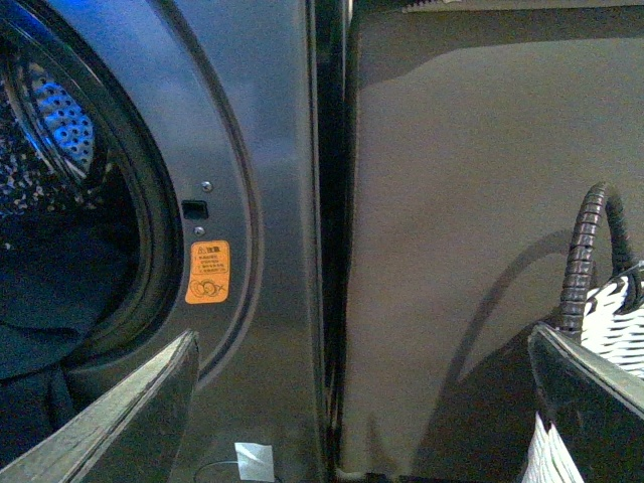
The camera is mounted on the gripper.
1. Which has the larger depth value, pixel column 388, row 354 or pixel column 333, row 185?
Pixel column 388, row 354.
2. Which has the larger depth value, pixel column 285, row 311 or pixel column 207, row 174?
Pixel column 285, row 311.
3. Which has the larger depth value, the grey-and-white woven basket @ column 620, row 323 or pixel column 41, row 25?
The grey-and-white woven basket @ column 620, row 323.
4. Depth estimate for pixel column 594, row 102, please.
Approx. 24.8 centimetres.
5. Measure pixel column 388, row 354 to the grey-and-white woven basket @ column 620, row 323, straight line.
Approx. 18.0 centimetres.
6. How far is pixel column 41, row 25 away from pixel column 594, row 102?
Approx. 34.1 centimetres.
